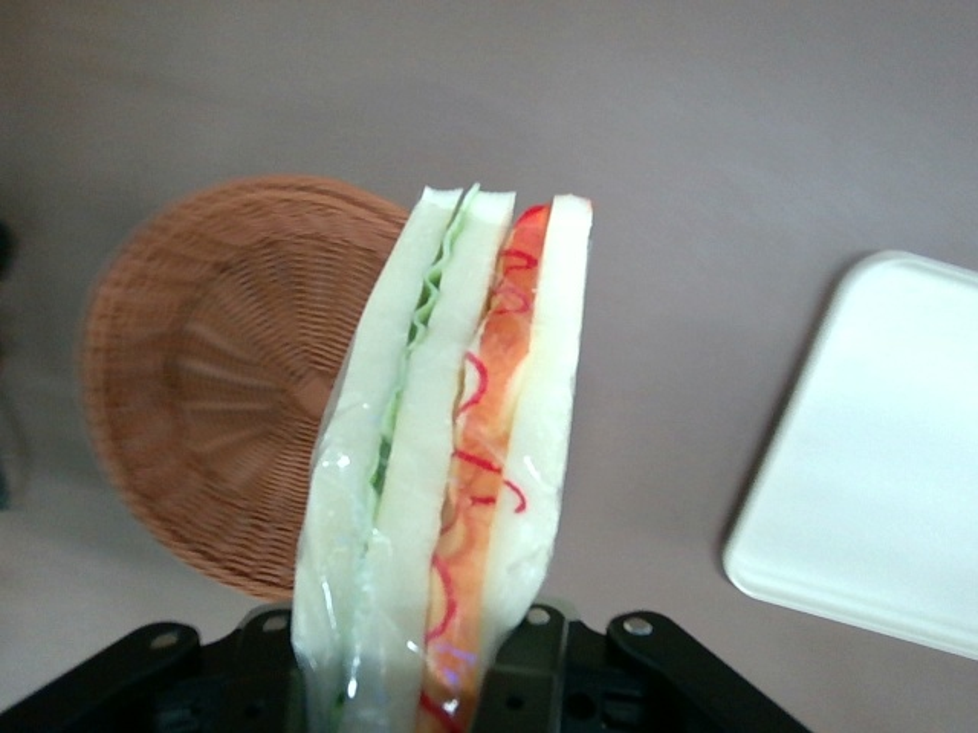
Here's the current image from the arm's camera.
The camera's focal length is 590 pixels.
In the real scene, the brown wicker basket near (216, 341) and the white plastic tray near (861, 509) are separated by 48.3 cm, point to point.
